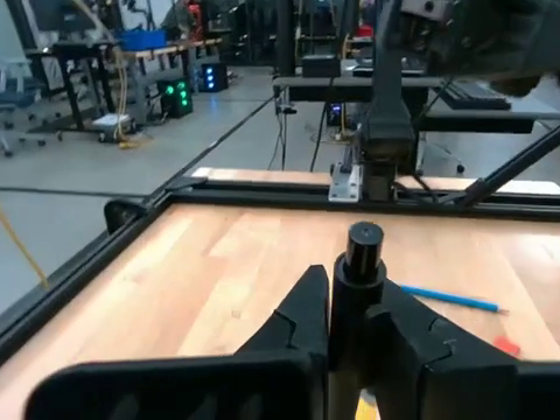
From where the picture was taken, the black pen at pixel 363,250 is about 7.7cm away.
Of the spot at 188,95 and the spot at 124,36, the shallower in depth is the spot at 124,36.
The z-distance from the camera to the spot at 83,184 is 307.6cm.
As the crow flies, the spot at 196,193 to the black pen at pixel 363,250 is 64.8cm.
